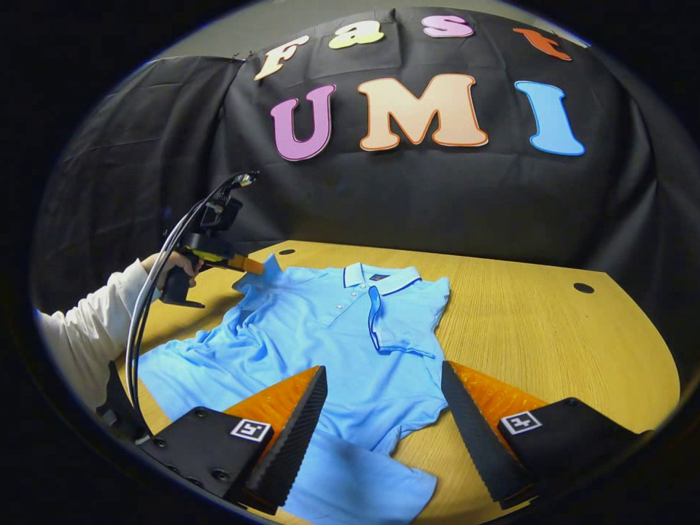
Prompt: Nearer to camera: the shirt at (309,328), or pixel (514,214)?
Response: The shirt at (309,328)

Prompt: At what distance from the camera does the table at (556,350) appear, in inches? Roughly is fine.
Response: 8 inches

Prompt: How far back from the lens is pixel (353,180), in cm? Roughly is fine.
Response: 68 centimetres

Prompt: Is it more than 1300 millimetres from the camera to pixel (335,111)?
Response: No

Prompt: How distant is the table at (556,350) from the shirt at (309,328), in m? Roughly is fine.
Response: 0.37 metres

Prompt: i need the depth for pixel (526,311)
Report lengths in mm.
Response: 308 millimetres

